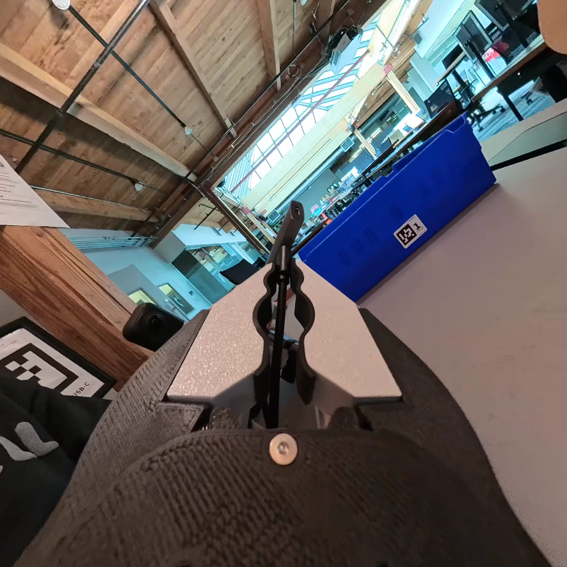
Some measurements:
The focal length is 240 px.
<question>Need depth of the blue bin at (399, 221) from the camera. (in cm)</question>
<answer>Roughly 33.4 centimetres</answer>
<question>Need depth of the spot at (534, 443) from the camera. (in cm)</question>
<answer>Roughly 10.4 centimetres</answer>
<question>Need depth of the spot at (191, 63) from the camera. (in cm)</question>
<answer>Roughly 283.5 centimetres</answer>
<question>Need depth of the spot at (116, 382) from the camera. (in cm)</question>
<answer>Roughly 73.4 centimetres</answer>
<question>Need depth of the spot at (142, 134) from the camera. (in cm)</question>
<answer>Roughly 351.0 centimetres</answer>
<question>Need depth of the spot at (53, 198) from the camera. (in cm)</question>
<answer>Roughly 302.0 centimetres</answer>
